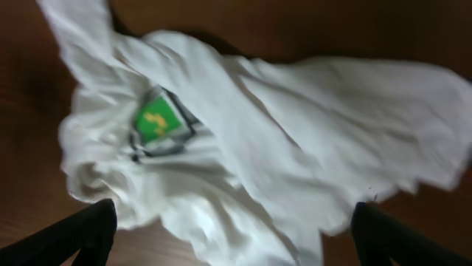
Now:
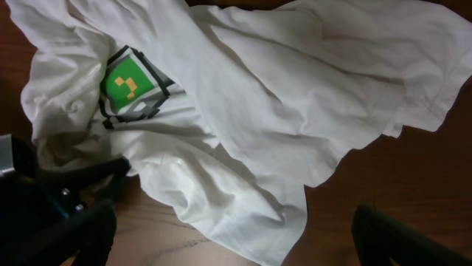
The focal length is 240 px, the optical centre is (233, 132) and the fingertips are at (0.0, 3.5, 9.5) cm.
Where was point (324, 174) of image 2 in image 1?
[338, 219]
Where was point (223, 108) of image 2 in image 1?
[247, 151]
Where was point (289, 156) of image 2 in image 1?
[306, 200]
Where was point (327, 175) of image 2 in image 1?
[340, 220]
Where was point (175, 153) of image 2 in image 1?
[198, 191]
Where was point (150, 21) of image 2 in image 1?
[186, 68]
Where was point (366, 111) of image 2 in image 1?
[381, 163]
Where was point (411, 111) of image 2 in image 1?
[424, 166]
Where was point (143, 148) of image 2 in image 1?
[167, 185]
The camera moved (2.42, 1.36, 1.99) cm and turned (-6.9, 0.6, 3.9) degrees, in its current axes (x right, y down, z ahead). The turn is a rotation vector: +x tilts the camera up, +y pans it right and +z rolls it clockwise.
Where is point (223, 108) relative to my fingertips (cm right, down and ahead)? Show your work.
Match in image 1: (247, 151)
Lens distortion: small
With the camera's turn undone = (247, 151) rotated by (6.9, -0.6, -3.9) degrees = (245, 121)
Disparity in x = 245 - 223 = 22 px
Pixels from centre = 245 - 233 = 12 px
Depth = (focal length · move right - pixels from centre · move ahead) / disparity = (240 · 2.42 - 12 · 1.99) / 22 = (580.8 - 23.88) / 22 = 556.92 / 22 = 25.3 cm
Right of the camera = (x - centre x) · depth / focal length = (223 - 233) · 25.3 / 240 = -1.1 cm
Down from the camera = (y - centre y) · depth / focal length = (108 - 132) · 25.3 / 240 = -2.5 cm
Offset = (right, down, depth) - fingertips = (-1.1, -2.5, 25.3) - (0.0, 3.5, 9.5) = (-1.1, -6.0, 15.8) cm
Between the fingers? no
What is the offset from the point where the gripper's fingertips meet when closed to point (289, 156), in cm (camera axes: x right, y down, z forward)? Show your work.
Match in image 1: (306, 200)
Lens distortion: small
With the camera's turn undone = (306, 200) rotated by (6.9, -0.6, -3.9) degrees = (305, 165)
Disparity in x = 305 - 289 = 16 px
Pixels from centre = 305 - 233 = 72 px
Depth = (focal length · move right - pixels from centre · move ahead) / disparity = (240 · 2.42 - 72 · 1.99) / 16 = (580.8 - 143.28) / 16 = 437.52 / 16 = 27.3 cm
Right of the camera = (x - centre x) · depth / focal length = (289 - 233) · 27.3 / 240 = 6.4 cm
Down from the camera = (y - centre y) · depth / focal length = (156 - 132) · 27.3 / 240 = 2.7 cm
Offset = (right, down, depth) - fingertips = (6.4, 2.7, 27.3) - (0.0, 3.5, 9.5) = (6.4, -0.8, 17.8) cm
Between the fingers? no
